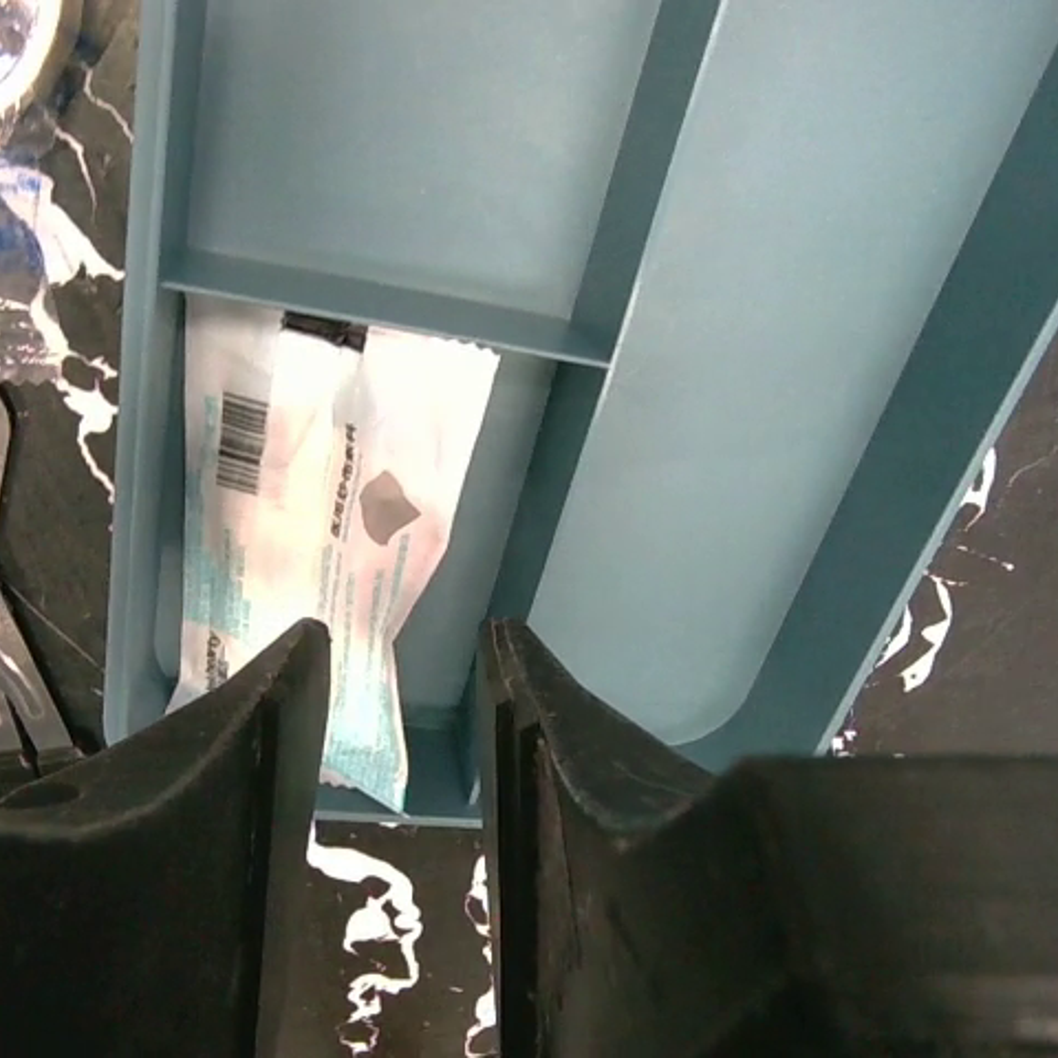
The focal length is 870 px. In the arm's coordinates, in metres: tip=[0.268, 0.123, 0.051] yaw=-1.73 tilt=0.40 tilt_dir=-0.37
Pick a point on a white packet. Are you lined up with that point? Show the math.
White packet: pixel (320, 530)
Going straight down, the gripper lands at: (393, 560)
Offset right in the picture ≈ -0.014 m
Offset up in the picture ≈ 0.006 m
Picture right, in the arm's axes = (cos(yaw), sin(yaw)) = (cos(-1.73), sin(-1.73)) = (-0.159, -0.987)
Picture up, in the arm's axes = (-sin(yaw), cos(yaw)) = (0.987, -0.159)
Move = offset right * picture right + offset up * picture up = -0.014 * (-0.159, -0.987) + 0.006 * (0.987, -0.159) = (0.008, 0.013) m
Goal = tip + move = (0.268, 0.123) + (0.008, 0.013) = (0.276, 0.136) m
Length of the move = sqrt(0.008^2 + 0.013^2) = 0.015 m
Lined up (within 0.02 m)? 0.015 < 0.02, so yes
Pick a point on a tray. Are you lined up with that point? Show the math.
Tray: pixel (779, 397)
Going straight down, the gripper lands at: (393, 560)
Offset right in the picture ≈ 0.082 m
Offset up in the picture ≈ 0.026 m
Picture right, in the arm's axes = (cos(yaw), sin(yaw)) = (cos(-1.73), sin(-1.73)) = (-0.159, -0.987)
Picture up, in the arm's axes = (-sin(yaw), cos(yaw)) = (0.987, -0.159)
Move = offset right * picture right + offset up * picture up = 0.082 * (-0.159, -0.987) + 0.026 * (0.987, -0.159) = (0.013, -0.085) m
Goal = tip + move = (0.268, 0.123) + (0.013, -0.085) = (0.281, 0.038) m
Length of the move = sqrt(0.013^2 + (-0.085)^2) = 0.086 m
Lined up (within 0.02 m)? 0.086 >= 0.02, so no
